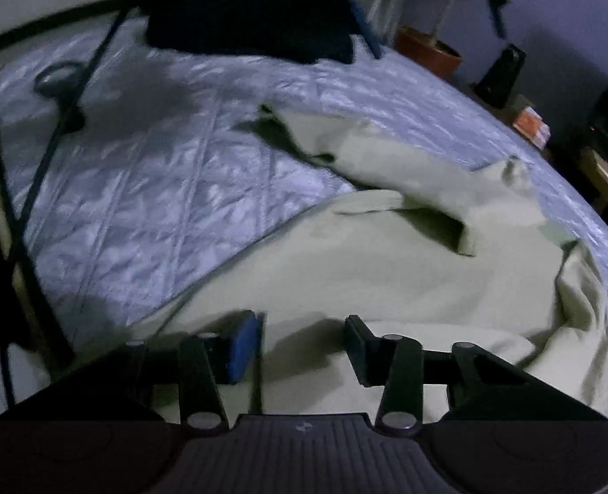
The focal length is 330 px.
Given the spot at pixel <453, 188> and the spot at pixel <228, 246>, the farther one from the lens is the spot at pixel <453, 188>.
As for the quilted bedspread at <136, 181> and the spot at pixel <478, 69>, the farther away is the spot at pixel <478, 69>.
Looking through the camera, the spot at pixel <76, 168> is about 20.4 cm away.
